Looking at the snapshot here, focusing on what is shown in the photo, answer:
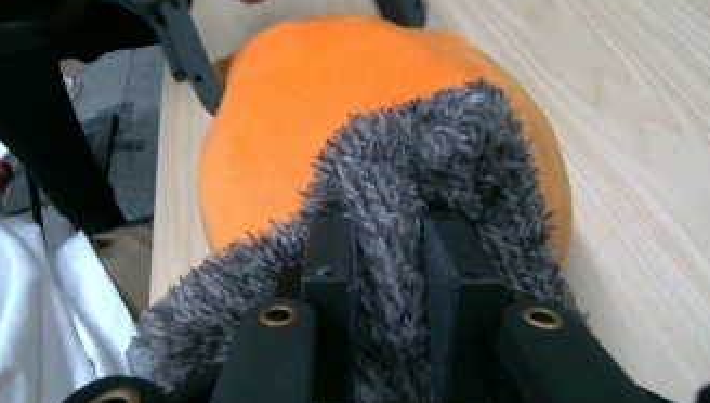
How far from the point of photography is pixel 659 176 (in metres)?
0.21

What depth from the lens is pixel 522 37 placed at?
280 millimetres

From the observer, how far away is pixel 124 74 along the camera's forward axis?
5.144ft

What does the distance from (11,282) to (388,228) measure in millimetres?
290

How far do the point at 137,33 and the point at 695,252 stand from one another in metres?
1.44

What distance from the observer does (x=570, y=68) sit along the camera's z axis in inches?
10.16

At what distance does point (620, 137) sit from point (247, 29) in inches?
9.93

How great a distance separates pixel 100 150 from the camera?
1326 mm

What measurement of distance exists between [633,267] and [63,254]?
355 millimetres

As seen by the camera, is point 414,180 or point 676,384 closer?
point 414,180

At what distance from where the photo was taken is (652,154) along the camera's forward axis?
21.7 cm

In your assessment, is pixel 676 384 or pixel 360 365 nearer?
pixel 360 365

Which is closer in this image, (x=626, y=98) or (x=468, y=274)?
(x=468, y=274)

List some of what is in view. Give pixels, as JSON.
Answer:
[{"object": "orange plush", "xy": [310, 109]}]

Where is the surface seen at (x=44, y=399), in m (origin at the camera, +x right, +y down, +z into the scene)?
(-0.170, 0.108, 0.246)

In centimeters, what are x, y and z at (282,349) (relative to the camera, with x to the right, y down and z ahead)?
(-1.0, 1.9, 6.1)

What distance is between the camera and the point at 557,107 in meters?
0.24

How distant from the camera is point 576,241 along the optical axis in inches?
7.79
